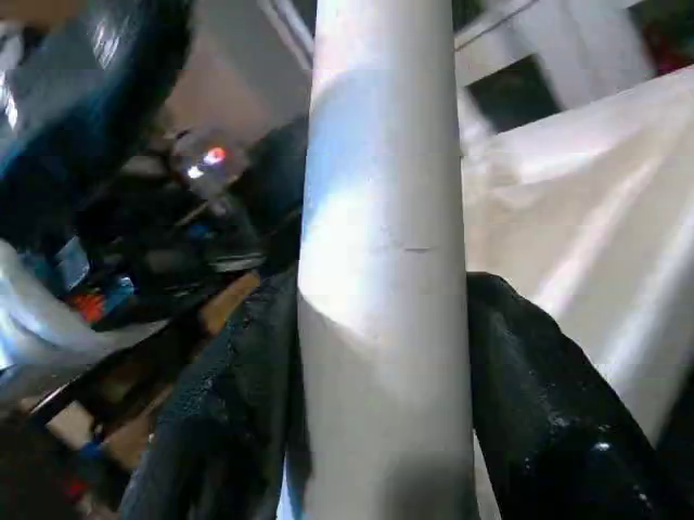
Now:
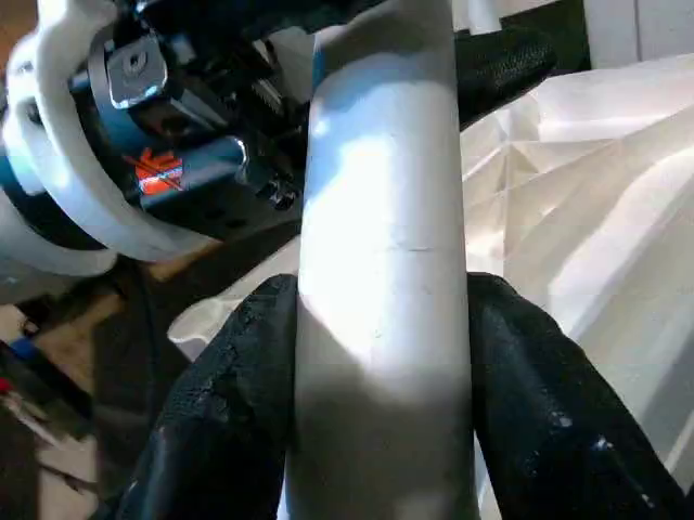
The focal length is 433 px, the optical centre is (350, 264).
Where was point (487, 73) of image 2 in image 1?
hidden
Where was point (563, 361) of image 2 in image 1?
on the gripper
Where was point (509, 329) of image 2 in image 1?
on the gripper
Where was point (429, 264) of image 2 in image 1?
moved
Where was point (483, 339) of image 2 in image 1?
on the gripper
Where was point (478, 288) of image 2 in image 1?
on the gripper
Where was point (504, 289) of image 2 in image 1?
on the gripper
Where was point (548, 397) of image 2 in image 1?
on the gripper
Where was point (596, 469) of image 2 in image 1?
on the gripper
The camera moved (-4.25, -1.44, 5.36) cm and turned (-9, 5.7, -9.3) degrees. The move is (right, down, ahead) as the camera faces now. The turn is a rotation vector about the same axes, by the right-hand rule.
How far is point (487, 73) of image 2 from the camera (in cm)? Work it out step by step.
Match in image 1: hidden, so can't triangulate
Depth by eye ≈ 13.4 cm
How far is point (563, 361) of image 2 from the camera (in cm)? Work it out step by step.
Match in image 1: it moves with the camera, so can't triangulate
Depth by eye ≈ 7.2 cm
